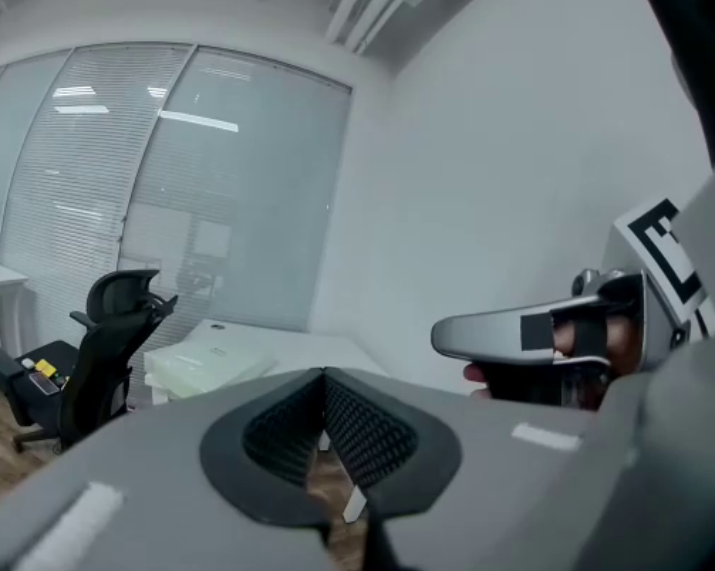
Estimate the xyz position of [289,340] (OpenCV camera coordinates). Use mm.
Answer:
(-316, 264, 972)

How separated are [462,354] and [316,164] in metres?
1.236

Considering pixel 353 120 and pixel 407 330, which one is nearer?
pixel 407 330

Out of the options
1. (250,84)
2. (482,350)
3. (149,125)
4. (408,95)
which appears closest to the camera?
(482,350)

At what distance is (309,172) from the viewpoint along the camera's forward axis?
107.2 cm

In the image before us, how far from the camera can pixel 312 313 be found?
3.815ft

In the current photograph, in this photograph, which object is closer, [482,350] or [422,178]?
[482,350]

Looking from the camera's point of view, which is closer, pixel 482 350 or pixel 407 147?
pixel 482 350

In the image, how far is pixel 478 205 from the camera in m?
0.713

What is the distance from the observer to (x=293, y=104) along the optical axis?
968mm

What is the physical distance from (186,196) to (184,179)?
9.4cm

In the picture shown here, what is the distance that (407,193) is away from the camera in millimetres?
1032

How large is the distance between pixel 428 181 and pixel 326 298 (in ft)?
2.633

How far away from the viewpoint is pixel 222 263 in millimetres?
928

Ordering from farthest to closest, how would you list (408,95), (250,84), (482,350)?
(408,95), (250,84), (482,350)

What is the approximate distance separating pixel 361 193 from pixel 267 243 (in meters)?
0.626

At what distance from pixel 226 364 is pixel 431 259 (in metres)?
0.822

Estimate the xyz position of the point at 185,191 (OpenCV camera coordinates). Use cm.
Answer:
(-83.7, -45.5, 78.8)

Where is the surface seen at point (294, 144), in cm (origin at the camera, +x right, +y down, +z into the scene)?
(-33.3, -79.1, 101.1)

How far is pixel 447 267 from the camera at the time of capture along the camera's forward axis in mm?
812

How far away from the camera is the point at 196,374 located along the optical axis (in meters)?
0.412

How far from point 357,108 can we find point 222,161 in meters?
0.928

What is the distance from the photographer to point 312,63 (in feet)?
3.139
